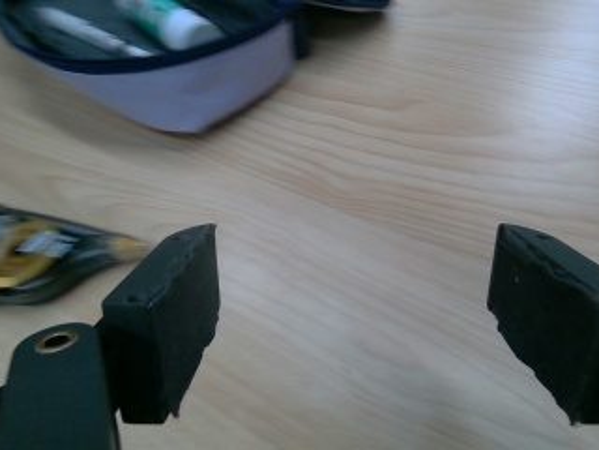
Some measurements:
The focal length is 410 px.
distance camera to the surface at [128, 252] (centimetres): 17.2
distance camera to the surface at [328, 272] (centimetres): 16.3
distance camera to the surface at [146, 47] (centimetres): 25.4
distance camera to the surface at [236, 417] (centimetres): 13.5
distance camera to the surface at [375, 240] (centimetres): 16.8
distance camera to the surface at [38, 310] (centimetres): 16.8
